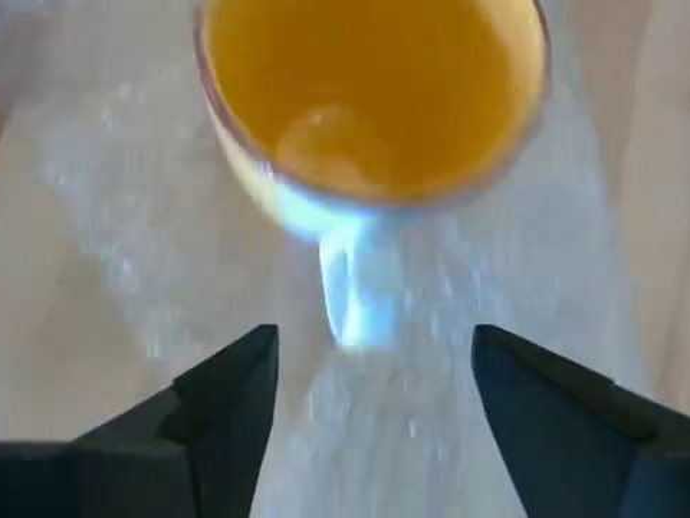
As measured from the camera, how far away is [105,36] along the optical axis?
8.56 inches

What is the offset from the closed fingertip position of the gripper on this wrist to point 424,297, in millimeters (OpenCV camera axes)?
(29, -2, 108)

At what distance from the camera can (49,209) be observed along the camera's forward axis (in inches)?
7.92

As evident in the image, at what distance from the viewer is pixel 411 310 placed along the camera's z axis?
21.6 cm

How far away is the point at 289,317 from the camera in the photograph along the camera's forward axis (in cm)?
20.8

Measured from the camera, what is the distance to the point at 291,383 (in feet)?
0.666

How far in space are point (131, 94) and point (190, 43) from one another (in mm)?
38

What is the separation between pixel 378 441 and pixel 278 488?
1.87 inches

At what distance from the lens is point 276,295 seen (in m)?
0.208

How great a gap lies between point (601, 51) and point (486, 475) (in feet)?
0.740

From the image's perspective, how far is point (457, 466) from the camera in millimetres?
207

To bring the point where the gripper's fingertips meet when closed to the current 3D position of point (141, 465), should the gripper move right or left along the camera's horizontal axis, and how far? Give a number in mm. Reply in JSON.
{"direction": "left", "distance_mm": 28}

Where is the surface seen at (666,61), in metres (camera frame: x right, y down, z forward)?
(0.174, -0.107, 0.254)

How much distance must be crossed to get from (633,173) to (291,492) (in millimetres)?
229

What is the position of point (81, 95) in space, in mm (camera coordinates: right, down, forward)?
(-122, -75, 211)

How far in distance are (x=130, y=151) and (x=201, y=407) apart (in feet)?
0.587

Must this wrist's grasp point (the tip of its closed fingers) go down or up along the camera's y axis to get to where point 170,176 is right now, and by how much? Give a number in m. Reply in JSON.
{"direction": "up", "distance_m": 0.058}

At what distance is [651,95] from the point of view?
0.821ft

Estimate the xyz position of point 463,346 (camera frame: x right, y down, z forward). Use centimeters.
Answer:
(5.5, 4.0, 21.7)

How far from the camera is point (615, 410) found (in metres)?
0.067

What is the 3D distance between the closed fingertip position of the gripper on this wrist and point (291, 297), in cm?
10.5

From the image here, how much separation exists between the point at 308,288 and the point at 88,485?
0.571 feet
